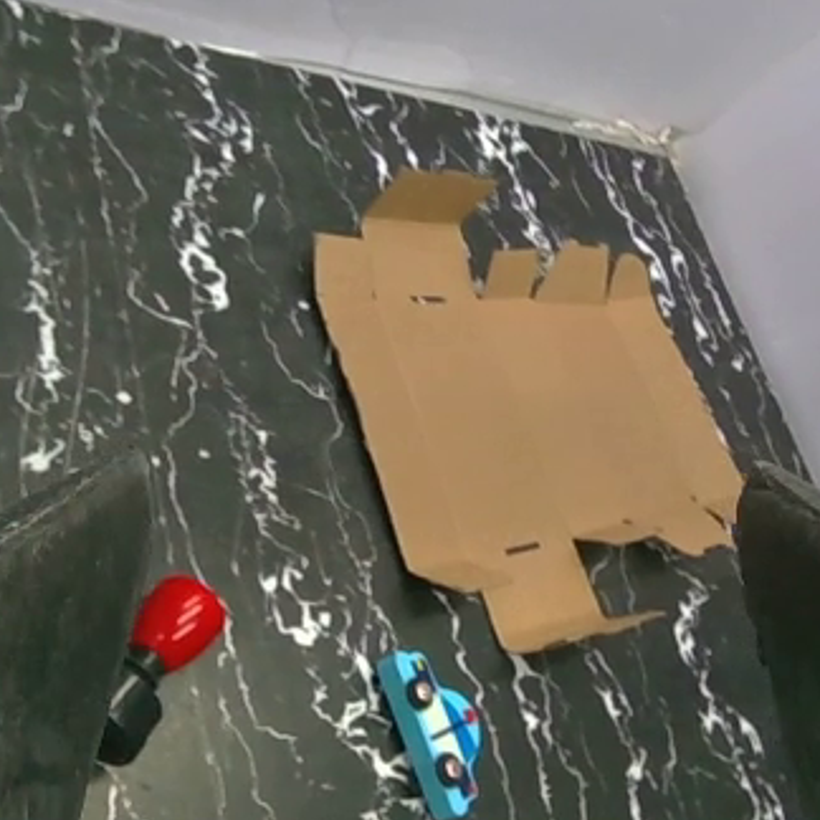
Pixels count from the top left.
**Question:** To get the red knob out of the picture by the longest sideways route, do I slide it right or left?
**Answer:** Right

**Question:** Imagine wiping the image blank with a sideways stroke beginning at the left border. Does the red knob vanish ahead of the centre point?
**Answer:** Yes

